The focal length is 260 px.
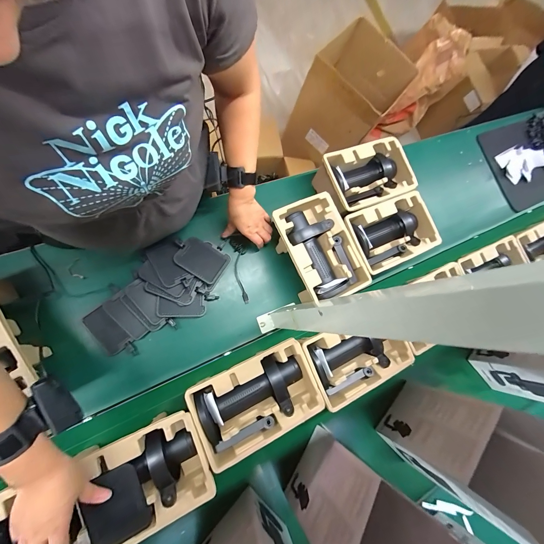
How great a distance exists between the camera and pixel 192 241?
1.876 ft

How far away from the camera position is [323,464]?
0.49 metres

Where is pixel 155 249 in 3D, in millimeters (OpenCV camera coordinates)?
(-251, -49, 553)

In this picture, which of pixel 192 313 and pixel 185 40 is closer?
pixel 185 40

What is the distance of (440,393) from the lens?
55.9 centimetres

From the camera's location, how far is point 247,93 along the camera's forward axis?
392mm

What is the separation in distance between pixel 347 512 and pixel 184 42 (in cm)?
61.8

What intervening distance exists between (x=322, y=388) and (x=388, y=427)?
23.8 centimetres

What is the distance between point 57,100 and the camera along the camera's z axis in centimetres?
18.5

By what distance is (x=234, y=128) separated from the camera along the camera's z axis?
1.392ft

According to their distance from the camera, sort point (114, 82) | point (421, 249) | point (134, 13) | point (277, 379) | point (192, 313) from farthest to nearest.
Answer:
point (421, 249), point (192, 313), point (277, 379), point (114, 82), point (134, 13)

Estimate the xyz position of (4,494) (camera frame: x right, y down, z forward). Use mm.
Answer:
(-375, 312, 361)

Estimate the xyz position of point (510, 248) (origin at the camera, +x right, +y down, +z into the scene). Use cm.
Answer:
(64.7, -6.3, 69.8)

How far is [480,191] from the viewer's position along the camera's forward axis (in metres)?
0.93

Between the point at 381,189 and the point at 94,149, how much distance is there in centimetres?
58.8

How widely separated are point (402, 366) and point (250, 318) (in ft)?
1.12

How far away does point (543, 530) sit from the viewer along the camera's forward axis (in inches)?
15.22

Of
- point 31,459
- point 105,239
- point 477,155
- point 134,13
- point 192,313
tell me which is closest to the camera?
point 134,13

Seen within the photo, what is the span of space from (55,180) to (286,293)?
0.47m

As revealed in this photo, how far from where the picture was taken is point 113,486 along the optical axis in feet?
1.30

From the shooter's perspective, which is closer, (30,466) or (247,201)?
(30,466)

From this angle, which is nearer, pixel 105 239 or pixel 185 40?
pixel 185 40
